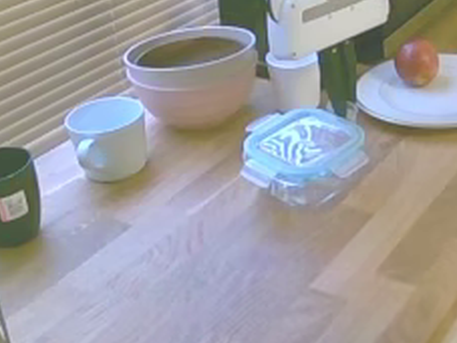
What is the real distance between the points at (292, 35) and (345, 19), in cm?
9.4
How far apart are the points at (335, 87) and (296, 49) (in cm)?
10.4
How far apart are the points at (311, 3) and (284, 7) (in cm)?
4.2
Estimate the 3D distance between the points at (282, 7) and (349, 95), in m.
0.17
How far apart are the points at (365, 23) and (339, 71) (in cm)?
7.3
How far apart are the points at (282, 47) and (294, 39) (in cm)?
1.7
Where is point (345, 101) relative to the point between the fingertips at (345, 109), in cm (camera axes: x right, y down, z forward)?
0.0, -1.0, -1.9
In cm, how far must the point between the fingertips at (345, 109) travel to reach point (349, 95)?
2.2
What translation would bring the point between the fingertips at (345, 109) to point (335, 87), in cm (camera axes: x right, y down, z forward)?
-1.3, -2.8, -2.2
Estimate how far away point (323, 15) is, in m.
0.96
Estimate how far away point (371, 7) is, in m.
1.02
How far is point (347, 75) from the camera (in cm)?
101.4
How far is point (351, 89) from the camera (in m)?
1.02
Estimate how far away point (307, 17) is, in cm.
94.2
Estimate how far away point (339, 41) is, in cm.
99.5
